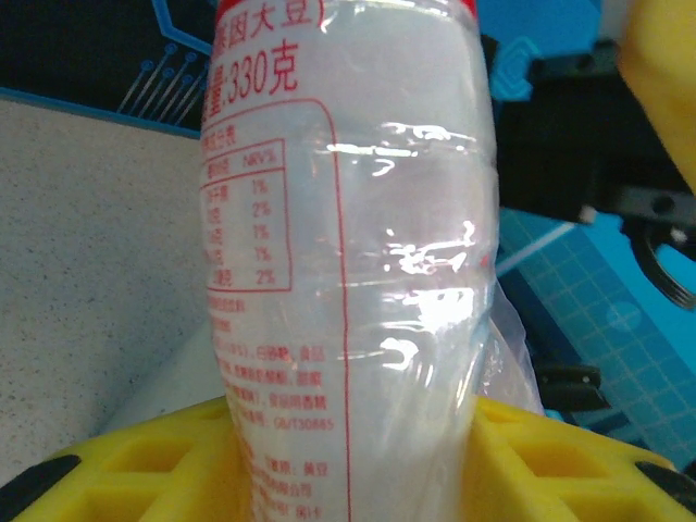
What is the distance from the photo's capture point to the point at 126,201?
55.5cm

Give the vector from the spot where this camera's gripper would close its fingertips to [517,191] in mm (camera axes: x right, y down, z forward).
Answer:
(64, -61, 71)

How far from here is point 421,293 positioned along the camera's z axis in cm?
5.6

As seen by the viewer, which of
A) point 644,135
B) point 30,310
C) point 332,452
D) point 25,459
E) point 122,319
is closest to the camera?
point 332,452

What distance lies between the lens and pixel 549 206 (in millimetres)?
152

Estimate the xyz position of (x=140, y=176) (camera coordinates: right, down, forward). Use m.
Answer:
(-0.296, -0.120, 0.601)

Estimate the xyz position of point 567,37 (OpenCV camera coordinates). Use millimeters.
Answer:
(319, -324, 609)

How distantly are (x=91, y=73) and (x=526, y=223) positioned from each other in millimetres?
675

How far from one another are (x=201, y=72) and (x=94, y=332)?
46.2cm

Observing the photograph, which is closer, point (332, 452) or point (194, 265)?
point (332, 452)

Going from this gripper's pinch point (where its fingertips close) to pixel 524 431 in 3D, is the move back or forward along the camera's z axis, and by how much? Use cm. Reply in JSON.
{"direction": "back", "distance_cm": 2.2}

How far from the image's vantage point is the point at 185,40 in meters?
0.619

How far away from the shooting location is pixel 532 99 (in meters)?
0.163

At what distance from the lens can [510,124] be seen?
6.62 inches

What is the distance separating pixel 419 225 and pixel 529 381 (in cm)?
34.6

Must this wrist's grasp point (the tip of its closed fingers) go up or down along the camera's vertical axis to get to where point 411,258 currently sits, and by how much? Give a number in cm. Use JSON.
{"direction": "up", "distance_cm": 3.5}

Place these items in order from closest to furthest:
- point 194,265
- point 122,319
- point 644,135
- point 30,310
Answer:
point 644,135 < point 30,310 < point 122,319 < point 194,265

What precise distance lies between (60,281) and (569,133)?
46.9cm

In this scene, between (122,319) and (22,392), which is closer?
(22,392)

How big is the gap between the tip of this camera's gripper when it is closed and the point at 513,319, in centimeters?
31.0

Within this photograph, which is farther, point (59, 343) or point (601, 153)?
point (59, 343)

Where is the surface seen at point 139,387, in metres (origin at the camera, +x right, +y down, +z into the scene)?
(-0.210, 0.128, 0.423)

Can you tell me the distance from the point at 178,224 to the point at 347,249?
60.0cm

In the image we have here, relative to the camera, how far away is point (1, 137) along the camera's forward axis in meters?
0.473

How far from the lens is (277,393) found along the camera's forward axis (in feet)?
0.186

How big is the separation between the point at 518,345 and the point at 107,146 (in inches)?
22.86

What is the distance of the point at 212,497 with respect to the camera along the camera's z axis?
6.4 centimetres
